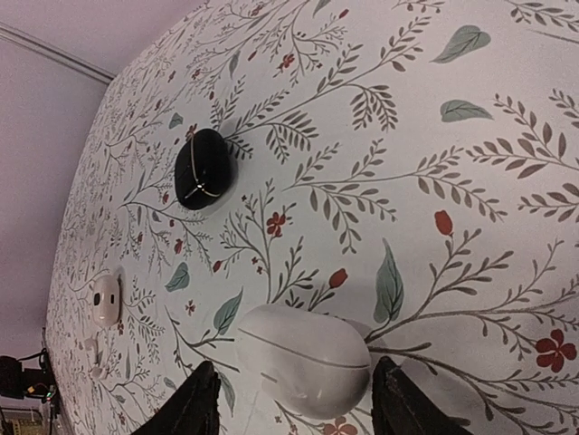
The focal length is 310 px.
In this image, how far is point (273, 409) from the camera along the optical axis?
132 mm

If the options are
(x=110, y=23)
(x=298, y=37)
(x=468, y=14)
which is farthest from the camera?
(x=110, y=23)

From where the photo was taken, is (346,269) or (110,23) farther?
(110,23)

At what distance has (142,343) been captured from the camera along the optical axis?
0.737 feet

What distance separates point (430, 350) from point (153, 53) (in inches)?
21.77

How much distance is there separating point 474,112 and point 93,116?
2.962 feet

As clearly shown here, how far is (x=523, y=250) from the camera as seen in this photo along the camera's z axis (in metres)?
0.09

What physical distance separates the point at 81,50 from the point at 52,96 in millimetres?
154

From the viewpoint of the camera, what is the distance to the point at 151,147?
1.001 ft

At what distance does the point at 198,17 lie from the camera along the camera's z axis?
0.35m

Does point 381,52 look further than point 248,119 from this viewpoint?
No

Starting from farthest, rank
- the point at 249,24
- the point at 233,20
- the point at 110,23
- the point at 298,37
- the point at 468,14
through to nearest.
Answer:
the point at 110,23 > the point at 233,20 > the point at 249,24 > the point at 298,37 > the point at 468,14

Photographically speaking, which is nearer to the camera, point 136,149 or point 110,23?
point 136,149

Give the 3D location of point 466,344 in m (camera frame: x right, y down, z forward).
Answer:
(0.061, 0.045, 0.090)

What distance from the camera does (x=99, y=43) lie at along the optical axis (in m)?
0.55

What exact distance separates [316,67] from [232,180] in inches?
3.48

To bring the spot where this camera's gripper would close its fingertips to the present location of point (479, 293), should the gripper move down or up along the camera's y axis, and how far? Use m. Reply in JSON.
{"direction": "up", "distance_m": 0.025}

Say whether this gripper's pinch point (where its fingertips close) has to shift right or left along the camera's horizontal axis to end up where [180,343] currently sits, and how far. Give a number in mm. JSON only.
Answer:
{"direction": "left", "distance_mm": 77}

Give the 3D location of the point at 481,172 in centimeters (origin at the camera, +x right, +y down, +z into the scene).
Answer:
(7.2, -1.6, 10.1)

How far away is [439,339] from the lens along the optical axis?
0.10m

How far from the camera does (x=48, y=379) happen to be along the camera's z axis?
45.8cm

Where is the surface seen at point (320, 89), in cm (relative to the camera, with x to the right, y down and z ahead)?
(1.7, -7.2, 16.5)

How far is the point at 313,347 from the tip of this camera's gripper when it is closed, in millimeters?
11

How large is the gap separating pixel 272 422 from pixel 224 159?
6.03 inches

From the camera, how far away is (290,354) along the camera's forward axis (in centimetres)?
10.1

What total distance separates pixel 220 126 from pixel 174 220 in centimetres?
8.1

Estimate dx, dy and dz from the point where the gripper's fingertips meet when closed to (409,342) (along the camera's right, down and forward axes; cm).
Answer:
(4.3, -0.5, 1.0)
